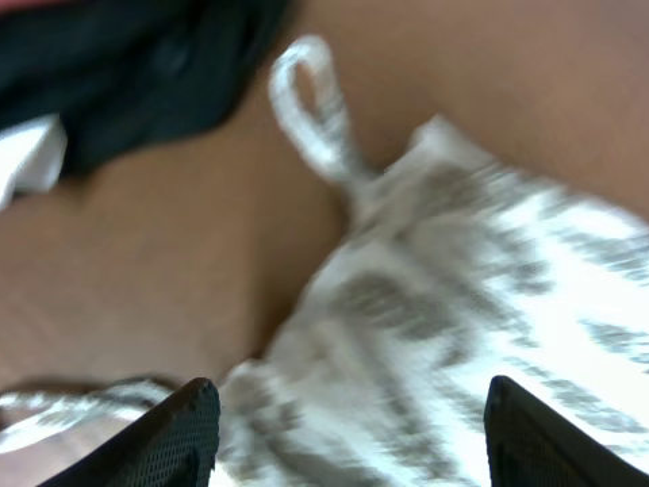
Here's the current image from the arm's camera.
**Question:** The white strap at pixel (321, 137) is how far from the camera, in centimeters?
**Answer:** Maybe 22.8 centimeters.

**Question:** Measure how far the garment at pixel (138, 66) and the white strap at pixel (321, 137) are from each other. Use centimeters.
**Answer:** They're about 9.1 centimeters apart.

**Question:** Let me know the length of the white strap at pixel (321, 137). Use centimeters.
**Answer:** Roughly 8.2 centimeters.

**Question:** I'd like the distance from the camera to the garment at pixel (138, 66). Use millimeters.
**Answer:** It's about 168 millimeters away.

